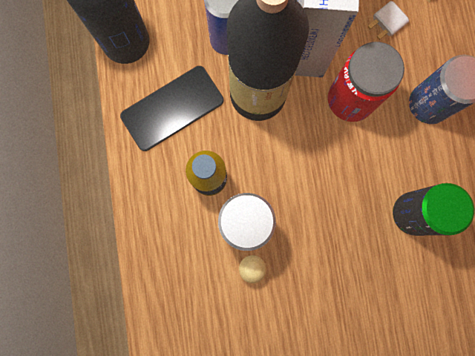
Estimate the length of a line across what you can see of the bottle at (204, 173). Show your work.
True size: about 5.2 cm
Edge pixels: (189, 182), (224, 164)
Size in the image = sqrt((224 - 189)^2 + (182 - 164)^2) = 39 px
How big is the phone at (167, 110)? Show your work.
True size: about 15.0 cm
Edge pixels: (130, 134), (213, 82)
Size in the image = sqrt((213 - 130)^2 + (134 - 82)^2) = 98 px
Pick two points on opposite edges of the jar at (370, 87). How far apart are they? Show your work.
True size: about 7.1 cm
Edge pixels: (345, 62), (384, 101)
Size in the image = sqrt((384 - 345)^2 + (101 - 62)^2) = 55 px
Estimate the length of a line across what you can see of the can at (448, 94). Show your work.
True size: about 6.3 cm
Edge pixels: (435, 71), (458, 111)
Size in the image = sqrt((458 - 435)^2 + (111 - 71)^2) = 46 px
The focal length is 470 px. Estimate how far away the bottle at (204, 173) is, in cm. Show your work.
Depth = focal length * true size / size in the image = 470 * 5.2 / 39 = 62.7 cm
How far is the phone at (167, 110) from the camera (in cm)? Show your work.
Depth = focal length * true size / size in the image = 470 * 15.0 / 98 = 71.9 cm
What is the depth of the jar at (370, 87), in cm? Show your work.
Depth = focal length * true size / size in the image = 470 * 7.1 / 55 = 60.7 cm
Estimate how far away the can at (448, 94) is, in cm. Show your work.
Depth = focal length * true size / size in the image = 470 * 6.3 / 46 = 64.4 cm
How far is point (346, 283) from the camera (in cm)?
69.8
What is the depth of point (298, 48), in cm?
49.5
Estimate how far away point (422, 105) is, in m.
0.68
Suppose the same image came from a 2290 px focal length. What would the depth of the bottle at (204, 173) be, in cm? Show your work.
Depth = focal length * true size / size in the image = 2290 * 5.2 / 39 = 305.3 cm
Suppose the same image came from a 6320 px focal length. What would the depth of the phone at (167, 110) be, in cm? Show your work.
Depth = focal length * true size / size in the image = 6320 * 15.0 / 98 = 967.3 cm
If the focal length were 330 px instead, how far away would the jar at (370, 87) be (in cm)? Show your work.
Depth = focal length * true size / size in the image = 330 * 7.1 / 55 = 42.6 cm
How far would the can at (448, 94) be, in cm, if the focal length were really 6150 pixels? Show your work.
Depth = focal length * true size / size in the image = 6150 * 6.3 / 46 = 842.3 cm
